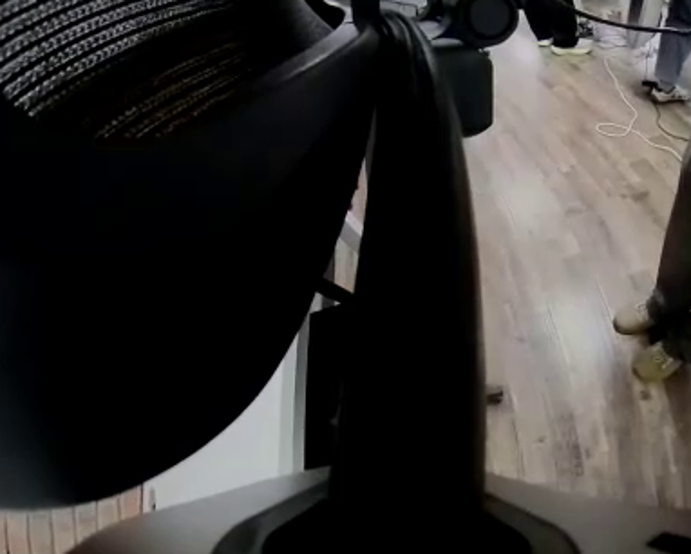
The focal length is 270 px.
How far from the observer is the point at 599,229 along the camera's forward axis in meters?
0.834

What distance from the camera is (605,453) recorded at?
0.491 metres

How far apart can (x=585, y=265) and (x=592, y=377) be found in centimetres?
44.1

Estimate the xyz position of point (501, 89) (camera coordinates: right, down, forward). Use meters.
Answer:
(1.071, -1.429, 1.648)

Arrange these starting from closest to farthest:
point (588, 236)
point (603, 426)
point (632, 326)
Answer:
point (603, 426), point (632, 326), point (588, 236)

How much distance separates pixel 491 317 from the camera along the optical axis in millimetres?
972

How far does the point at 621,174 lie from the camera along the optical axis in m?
0.855

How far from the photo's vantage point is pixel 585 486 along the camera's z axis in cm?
48.0

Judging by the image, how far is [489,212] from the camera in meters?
1.221

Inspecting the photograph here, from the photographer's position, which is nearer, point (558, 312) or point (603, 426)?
point (603, 426)

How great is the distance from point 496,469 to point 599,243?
0.963 meters

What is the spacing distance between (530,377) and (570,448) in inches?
10.97

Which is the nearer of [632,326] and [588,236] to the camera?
[632,326]

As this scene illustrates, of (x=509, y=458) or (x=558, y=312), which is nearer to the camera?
(x=509, y=458)

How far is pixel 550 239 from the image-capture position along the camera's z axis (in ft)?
3.136

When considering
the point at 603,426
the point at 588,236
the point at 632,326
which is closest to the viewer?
the point at 603,426

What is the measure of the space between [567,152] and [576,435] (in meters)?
1.326

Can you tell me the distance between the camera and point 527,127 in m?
1.332

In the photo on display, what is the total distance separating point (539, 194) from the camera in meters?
1.086

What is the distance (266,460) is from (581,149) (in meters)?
1.757

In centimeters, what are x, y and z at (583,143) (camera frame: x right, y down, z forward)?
(117.5, -75.1, 105.1)

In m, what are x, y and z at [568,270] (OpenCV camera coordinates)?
(0.855, -0.056, 0.851)

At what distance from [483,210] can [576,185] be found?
45.9 cm
